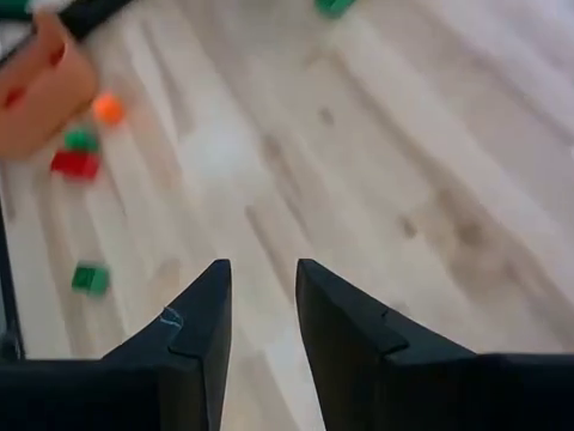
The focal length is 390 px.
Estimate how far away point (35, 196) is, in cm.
54.5
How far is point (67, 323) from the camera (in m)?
0.456
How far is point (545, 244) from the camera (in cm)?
30.4
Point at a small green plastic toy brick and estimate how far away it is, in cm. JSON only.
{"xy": [91, 275], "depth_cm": 43.7}
